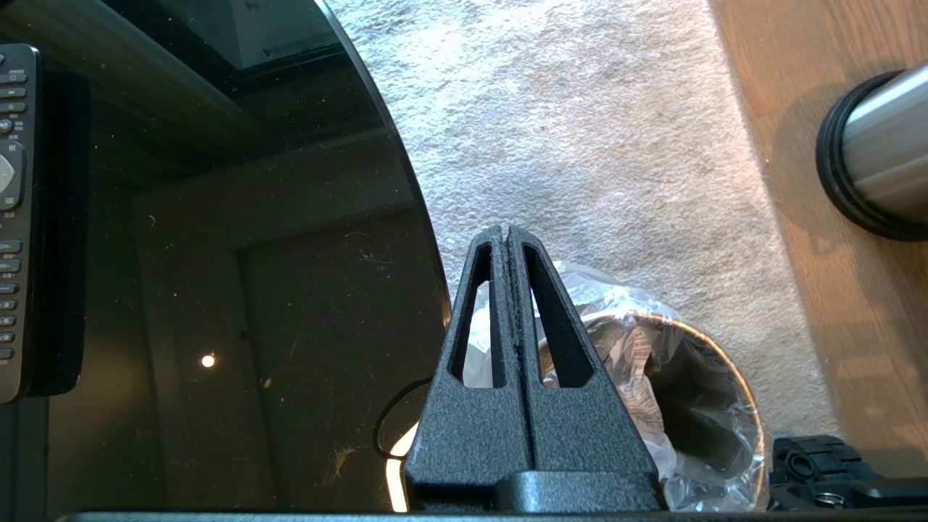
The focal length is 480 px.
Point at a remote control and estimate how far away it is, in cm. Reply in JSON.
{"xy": [27, 254], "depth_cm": 26.2}
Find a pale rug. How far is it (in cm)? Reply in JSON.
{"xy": [562, 98], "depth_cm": 69.0}
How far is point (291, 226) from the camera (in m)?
0.266
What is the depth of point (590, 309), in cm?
35.7
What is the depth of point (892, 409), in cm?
60.5
